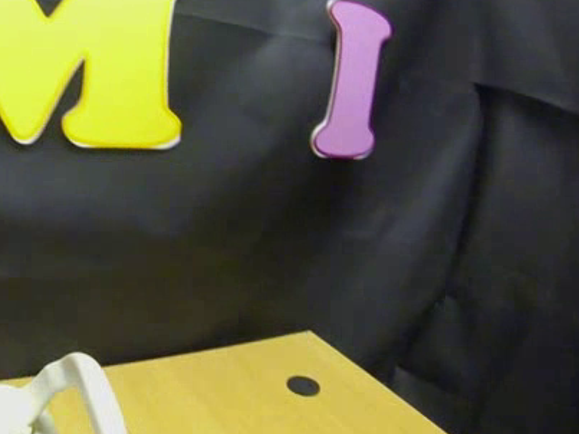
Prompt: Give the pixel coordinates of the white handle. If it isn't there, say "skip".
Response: (98, 411)

